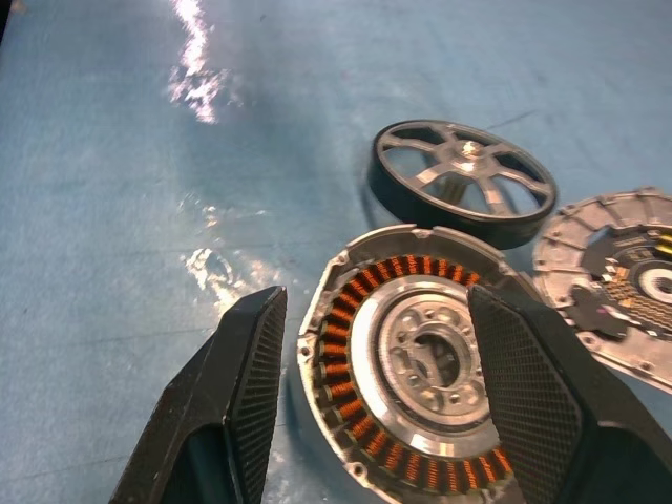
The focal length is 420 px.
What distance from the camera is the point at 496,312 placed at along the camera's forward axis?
9.0cm

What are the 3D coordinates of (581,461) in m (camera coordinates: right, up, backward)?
(0.039, -0.032, -0.062)

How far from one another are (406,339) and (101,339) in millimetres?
110

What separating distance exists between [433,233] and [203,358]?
0.112 m

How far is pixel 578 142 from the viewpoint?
0.264m

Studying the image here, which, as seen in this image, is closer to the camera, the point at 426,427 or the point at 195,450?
the point at 195,450

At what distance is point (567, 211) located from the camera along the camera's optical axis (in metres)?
0.180

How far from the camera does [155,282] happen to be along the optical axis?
0.541 feet

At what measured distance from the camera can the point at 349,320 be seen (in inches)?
5.70

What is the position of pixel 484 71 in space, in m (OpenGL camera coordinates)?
(0.107, 0.124, -0.283)

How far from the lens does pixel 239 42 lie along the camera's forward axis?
0.248 m

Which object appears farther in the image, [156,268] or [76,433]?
[156,268]

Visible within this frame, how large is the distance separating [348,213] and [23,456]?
0.150m

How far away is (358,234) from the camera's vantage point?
0.633ft

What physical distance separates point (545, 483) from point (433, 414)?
0.066 meters

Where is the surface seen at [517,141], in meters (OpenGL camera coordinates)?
(0.116, 0.068, -0.253)

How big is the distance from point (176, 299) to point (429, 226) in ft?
0.348

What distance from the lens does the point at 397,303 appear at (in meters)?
0.151

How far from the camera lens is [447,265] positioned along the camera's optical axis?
164mm

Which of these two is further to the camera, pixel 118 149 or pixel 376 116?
pixel 376 116

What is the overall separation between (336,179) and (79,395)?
141mm

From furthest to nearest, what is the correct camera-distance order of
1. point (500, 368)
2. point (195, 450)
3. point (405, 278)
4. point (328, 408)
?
point (405, 278) > point (328, 408) > point (500, 368) > point (195, 450)

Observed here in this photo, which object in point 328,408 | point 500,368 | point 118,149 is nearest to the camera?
point 500,368
